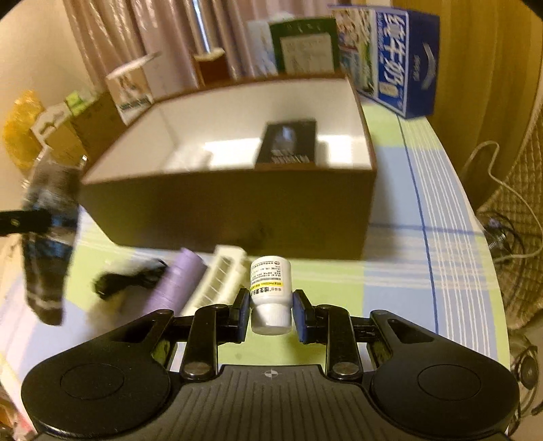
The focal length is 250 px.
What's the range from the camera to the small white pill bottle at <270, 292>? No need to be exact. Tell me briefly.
The distance between the lens and the small white pill bottle at <270, 292> is 13 centimeters.

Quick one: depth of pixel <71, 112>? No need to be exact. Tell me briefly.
Pixel <71, 112> is at a depth of 102 centimeters.

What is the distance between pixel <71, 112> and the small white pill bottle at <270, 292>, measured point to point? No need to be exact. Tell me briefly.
The straight-line distance between pixel <71, 112> and the small white pill bottle at <270, 292> is 166 centimeters.

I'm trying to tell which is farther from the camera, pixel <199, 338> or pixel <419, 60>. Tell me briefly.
Of pixel <199, 338> and pixel <419, 60>, the camera is farther from pixel <419, 60>.

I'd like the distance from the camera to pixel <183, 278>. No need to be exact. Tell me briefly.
The camera sees pixel <183, 278> at a depth of 24 centimeters.

